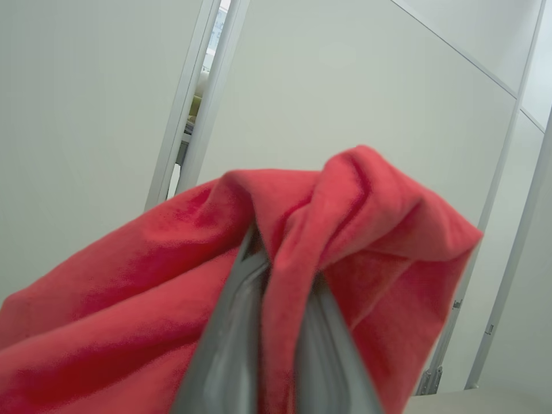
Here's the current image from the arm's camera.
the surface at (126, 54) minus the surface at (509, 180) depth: -54.5 cm
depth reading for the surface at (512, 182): 102.3 cm
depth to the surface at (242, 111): 58.5 cm
